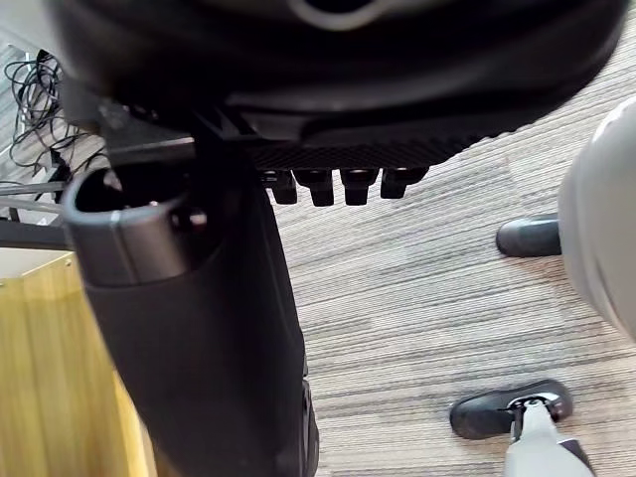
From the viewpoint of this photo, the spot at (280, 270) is 76 mm away.
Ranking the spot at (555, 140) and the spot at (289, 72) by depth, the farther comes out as the spot at (555, 140).
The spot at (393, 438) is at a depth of 547 mm.
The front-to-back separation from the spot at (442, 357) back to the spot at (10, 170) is 478 mm.
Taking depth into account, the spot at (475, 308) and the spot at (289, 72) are 558 mm apart.
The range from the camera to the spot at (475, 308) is 515 mm.
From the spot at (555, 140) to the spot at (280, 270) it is 599 mm.
